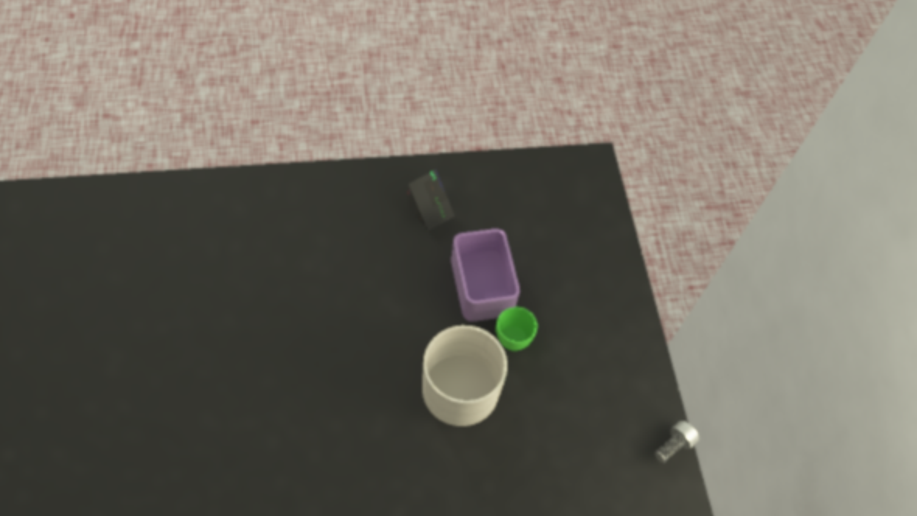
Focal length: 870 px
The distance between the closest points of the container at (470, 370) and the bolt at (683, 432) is 192 mm.
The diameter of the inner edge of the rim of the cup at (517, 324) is 45 mm.
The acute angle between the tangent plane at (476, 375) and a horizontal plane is 0°.
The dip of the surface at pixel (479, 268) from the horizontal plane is 0°.
